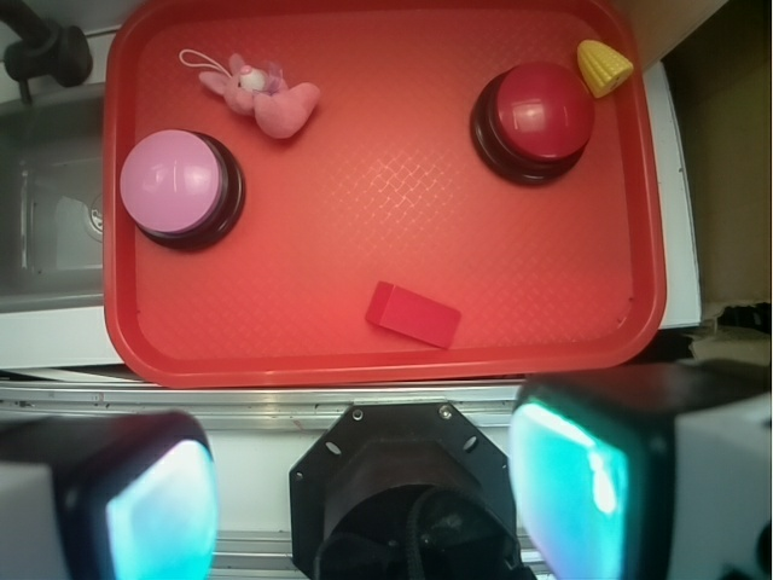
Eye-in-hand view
The red wedge block seen at (413, 314): how wide?
Options: 17 millimeters | 31 millimeters
Answer:
31 millimeters
Estimate how far the red-domed button seen at (538, 115) lies from the red tray seen at (364, 364) in the physical scene.
Options: 212 millimeters | 46 millimeters | 98 millimeters | 21 millimeters
Answer:
212 millimeters
the depth at the pink button seen at (175, 181)?
Options: 261 millimeters | 427 millimeters | 160 millimeters | 98 millimeters
Answer:
261 millimeters
What's the camera depth reading for the red-domed button seen at (538, 115)?
Options: 132 millimeters | 268 millimeters
Answer:
268 millimeters
